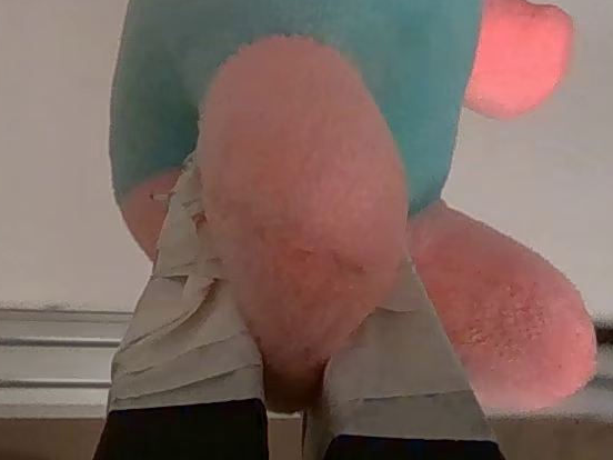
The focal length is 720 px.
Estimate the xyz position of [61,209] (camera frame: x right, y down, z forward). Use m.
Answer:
(-0.095, -0.008, 0.268)

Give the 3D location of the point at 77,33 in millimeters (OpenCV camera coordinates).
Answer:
(-93, -80, 279)

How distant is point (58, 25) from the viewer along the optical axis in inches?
10.89

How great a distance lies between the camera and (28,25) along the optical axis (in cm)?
27.2

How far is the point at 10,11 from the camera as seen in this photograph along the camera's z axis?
0.887 ft

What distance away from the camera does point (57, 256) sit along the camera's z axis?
0.265m

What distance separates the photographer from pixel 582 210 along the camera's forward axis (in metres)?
0.355

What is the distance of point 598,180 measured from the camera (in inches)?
14.20

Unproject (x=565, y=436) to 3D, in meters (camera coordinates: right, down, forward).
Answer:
(0.321, 0.259, 0.976)

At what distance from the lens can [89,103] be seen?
0.908 feet

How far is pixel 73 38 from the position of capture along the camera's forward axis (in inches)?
10.95

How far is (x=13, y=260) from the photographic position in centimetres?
25.9
